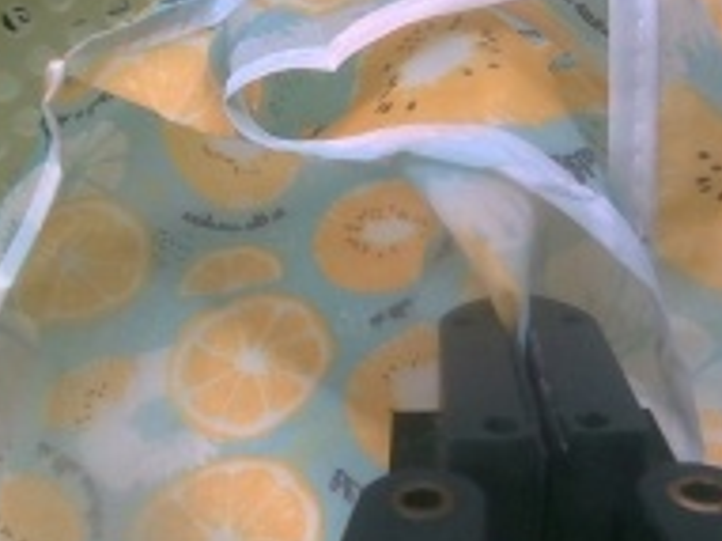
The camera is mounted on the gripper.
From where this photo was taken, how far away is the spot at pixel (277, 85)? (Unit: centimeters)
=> I'd say 17.9 centimeters.
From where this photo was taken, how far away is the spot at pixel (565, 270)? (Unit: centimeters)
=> I'd say 12.9 centimeters.
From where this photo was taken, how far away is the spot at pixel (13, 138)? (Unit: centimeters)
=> I'd say 27.8 centimeters.
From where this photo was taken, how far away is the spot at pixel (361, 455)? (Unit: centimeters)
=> I'd say 21.0 centimeters.
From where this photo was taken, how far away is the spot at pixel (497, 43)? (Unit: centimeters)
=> I'd say 16.4 centimeters.
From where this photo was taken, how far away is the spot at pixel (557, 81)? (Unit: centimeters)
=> I'd say 15.8 centimeters.
